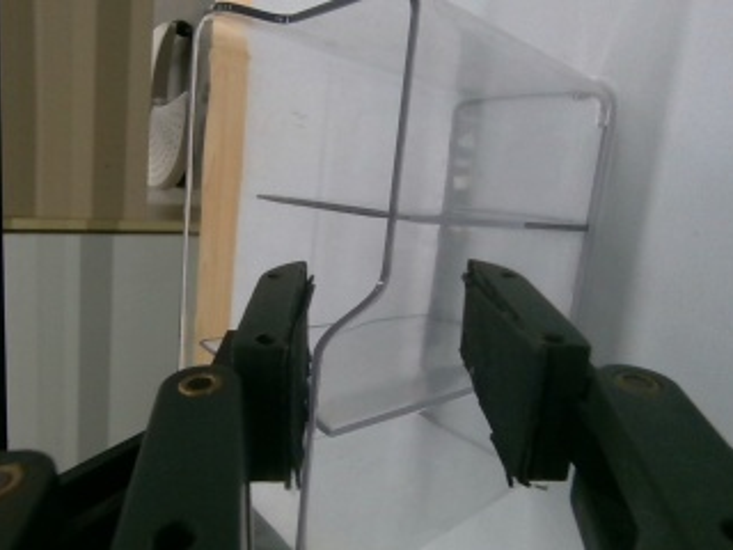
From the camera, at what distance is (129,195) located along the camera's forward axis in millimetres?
1252

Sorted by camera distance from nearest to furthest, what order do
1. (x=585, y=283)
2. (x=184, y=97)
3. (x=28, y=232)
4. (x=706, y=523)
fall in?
(x=706, y=523) < (x=585, y=283) < (x=28, y=232) < (x=184, y=97)

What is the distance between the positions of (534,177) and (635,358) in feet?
0.21

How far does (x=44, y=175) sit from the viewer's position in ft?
3.63

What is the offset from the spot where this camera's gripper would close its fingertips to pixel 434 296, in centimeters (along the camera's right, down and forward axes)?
(2.4, 0.1, 8.8)

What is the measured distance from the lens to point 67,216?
1147 millimetres

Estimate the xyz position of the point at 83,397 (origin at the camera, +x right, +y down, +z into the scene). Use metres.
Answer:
(-0.716, 0.310, 1.207)

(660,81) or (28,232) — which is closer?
(660,81)

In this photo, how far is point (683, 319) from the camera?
0.14 metres

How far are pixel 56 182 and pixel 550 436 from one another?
1317mm

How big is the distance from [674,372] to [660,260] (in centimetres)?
3.1

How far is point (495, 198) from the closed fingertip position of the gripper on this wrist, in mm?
86

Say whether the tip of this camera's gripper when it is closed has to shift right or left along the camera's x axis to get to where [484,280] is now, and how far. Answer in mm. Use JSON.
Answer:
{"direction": "right", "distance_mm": 21}

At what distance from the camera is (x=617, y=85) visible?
0.15 m

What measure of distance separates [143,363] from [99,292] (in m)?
0.23

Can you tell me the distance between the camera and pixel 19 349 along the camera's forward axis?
1.10 metres

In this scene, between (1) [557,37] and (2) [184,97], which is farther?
(2) [184,97]

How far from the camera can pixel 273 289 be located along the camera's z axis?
96 millimetres

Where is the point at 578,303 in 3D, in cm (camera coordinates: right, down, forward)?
(6.6, 0.9, 16.0)

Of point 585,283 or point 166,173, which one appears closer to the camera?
point 585,283

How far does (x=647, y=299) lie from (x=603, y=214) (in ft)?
0.09

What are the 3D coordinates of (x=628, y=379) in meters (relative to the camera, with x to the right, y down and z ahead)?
(0.037, 0.015, 0.072)

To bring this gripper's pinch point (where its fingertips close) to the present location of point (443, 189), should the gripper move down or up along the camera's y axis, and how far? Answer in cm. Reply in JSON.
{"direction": "up", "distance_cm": 4.1}

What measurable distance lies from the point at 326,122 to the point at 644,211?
0.501ft

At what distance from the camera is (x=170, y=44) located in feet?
5.94

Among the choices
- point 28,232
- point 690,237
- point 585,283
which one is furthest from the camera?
point 28,232

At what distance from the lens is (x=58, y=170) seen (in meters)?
1.13
